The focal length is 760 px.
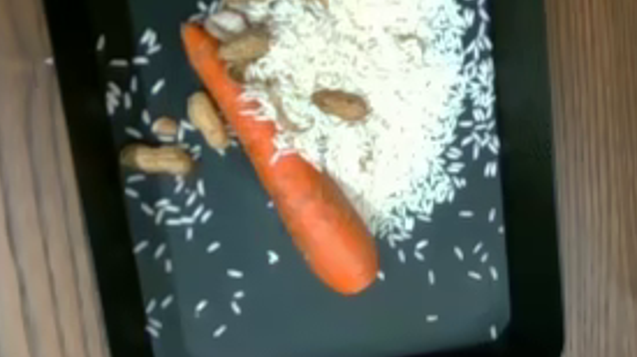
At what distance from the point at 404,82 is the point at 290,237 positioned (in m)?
0.08

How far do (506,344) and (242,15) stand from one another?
0.19 metres

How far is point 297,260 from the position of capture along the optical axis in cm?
33.3

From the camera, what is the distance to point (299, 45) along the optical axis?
30.4 centimetres

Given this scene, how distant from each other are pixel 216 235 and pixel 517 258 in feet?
0.45

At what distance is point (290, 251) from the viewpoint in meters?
0.33

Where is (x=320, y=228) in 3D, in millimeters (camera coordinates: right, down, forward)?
(2, 21, 311)

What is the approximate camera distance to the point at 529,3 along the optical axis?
328mm

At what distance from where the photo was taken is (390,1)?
0.32 m

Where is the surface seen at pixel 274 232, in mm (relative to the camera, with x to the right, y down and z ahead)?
(-19, 24, 330)

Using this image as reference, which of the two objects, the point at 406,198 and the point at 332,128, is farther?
the point at 406,198

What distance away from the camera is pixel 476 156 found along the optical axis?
335 mm

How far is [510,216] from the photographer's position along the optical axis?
0.34 meters

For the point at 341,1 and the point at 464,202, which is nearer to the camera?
the point at 341,1

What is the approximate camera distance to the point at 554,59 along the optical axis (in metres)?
0.34

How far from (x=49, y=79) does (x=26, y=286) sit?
0.09 meters

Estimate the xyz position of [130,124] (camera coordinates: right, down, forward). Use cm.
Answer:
(-7.7, -2.2, 31.7)

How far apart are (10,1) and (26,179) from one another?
0.07 meters

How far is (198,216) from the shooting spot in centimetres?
32.5

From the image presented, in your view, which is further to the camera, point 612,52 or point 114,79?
point 612,52

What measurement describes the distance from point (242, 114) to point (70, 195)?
0.08 m
